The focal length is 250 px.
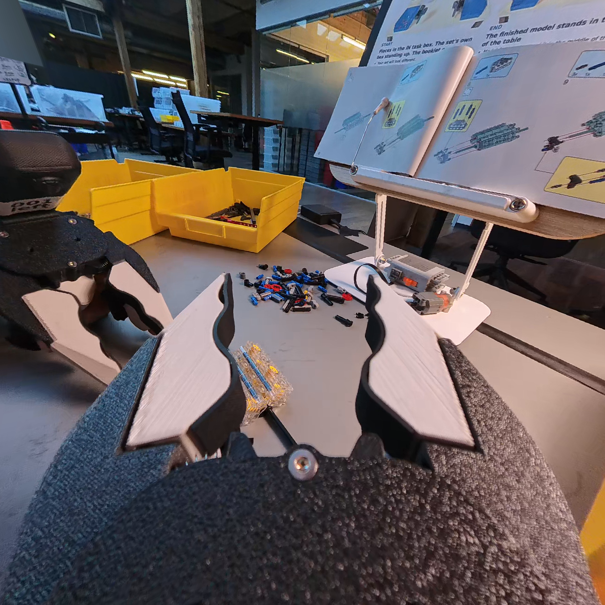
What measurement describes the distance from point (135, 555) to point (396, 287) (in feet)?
1.314

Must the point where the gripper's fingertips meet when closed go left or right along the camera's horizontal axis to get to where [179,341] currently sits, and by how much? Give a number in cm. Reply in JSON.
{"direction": "left", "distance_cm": 4.3}

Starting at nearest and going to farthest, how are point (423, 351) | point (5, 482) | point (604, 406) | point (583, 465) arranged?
point (423, 351)
point (5, 482)
point (583, 465)
point (604, 406)

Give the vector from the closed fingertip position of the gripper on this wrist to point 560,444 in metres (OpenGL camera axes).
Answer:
(0.220, -0.135, -0.063)

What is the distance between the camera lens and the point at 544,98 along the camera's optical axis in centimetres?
22.6

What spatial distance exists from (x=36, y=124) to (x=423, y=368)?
2.995 metres

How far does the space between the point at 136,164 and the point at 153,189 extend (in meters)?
0.247

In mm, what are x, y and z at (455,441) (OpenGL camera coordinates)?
(36, -33, -60)

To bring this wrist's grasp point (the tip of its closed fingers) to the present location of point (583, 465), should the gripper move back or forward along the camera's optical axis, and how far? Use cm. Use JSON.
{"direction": "forward", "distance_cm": 5.0}

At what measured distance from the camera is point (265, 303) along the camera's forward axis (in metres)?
0.347

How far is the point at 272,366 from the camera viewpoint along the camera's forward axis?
23.0 cm

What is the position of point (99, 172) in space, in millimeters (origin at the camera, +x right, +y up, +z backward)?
(-449, 288, -562)

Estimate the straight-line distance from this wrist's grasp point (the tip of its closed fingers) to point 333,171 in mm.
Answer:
305

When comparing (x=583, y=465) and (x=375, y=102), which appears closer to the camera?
(x=583, y=465)

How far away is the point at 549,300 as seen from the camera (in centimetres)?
190.6

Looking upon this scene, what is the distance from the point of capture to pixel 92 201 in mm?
367

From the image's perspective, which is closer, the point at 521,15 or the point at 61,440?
the point at 61,440

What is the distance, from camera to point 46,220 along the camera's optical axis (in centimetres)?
20.7

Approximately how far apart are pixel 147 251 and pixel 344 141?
0.371m

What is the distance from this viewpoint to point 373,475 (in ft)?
0.164

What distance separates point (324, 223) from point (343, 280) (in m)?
0.312

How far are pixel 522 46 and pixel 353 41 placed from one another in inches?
232.51

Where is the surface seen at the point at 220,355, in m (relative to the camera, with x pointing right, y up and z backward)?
(-0.027, -0.017, -0.082)

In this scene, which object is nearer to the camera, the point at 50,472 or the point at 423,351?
the point at 50,472

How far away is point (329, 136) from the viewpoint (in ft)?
1.279

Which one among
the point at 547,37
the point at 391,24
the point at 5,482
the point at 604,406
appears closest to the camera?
the point at 5,482

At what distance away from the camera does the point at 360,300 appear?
37.5 centimetres
